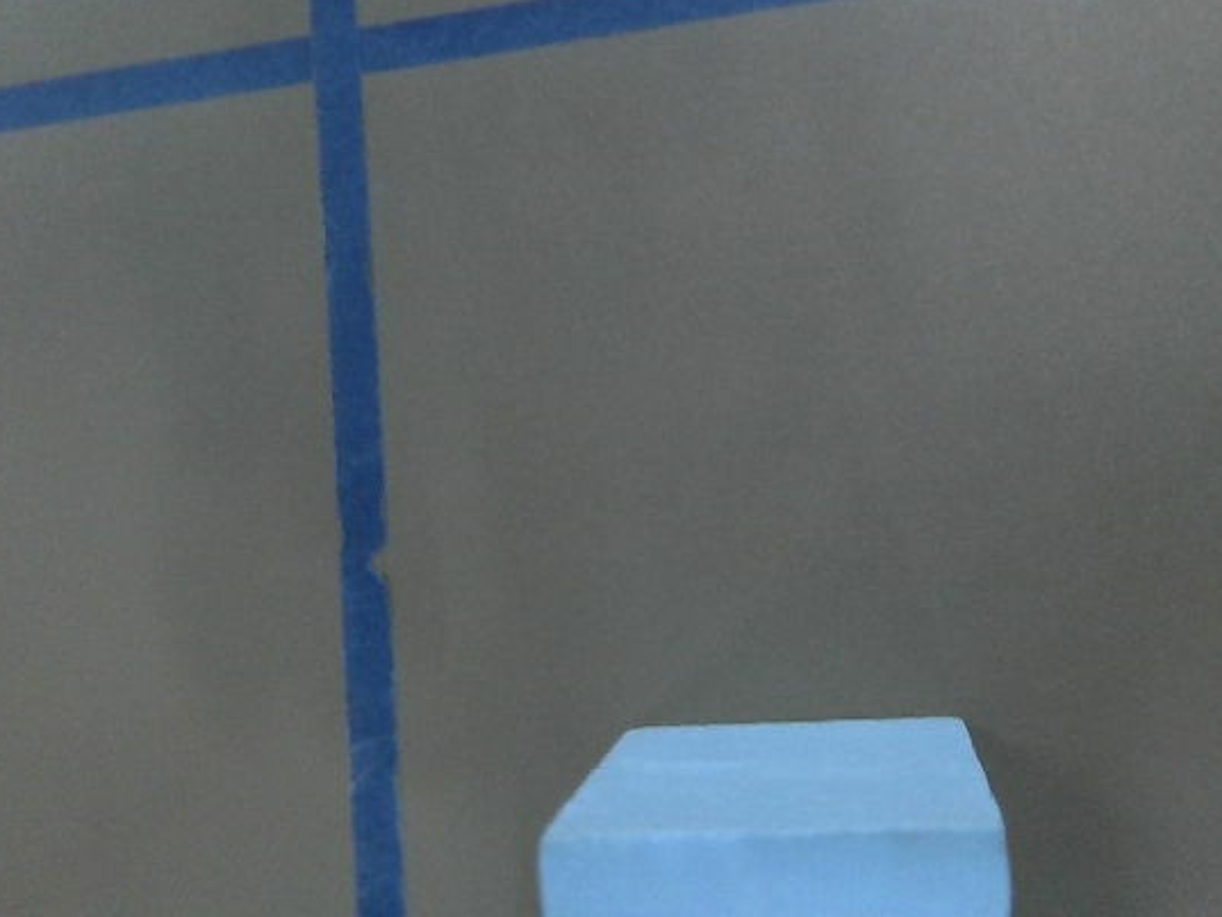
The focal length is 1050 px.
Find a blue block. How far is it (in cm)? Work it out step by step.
Position in the image: (843, 815)
Edge pixels: (556, 818), (1000, 818)
Size in pixels = 1000 - 556 = 444 px
Actual size ≈ 5.9 cm
Distance = focal length * actual size / size in pixels = 1050 * 5.9 / 444 = 14.0 cm
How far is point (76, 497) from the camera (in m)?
0.219
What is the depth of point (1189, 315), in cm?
18.9
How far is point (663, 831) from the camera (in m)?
0.134
